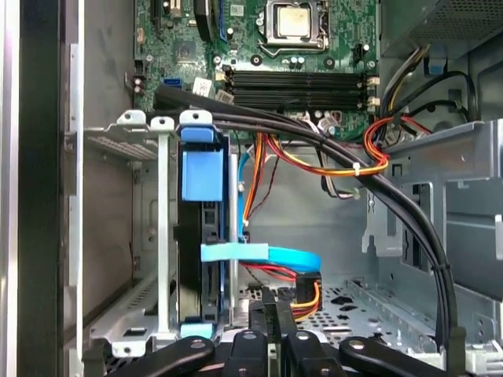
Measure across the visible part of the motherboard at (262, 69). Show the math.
Real size ~ 24.1 cm
Opposite edges: (135, 69), (376, 69)
Size in pixels = 376 - 135 = 241 px
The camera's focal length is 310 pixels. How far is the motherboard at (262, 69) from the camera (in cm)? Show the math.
Distance from the camera = focal length * real size / size in pixels = 310 * 24.1 / 241 = 31.0 cm
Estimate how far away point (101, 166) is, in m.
0.236
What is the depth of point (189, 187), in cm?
16.6
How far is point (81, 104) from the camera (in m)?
0.153
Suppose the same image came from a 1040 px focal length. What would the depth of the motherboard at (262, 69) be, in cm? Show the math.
Distance from the camera = focal length * real size / size in pixels = 1040 * 24.1 / 241 = 104.0 cm
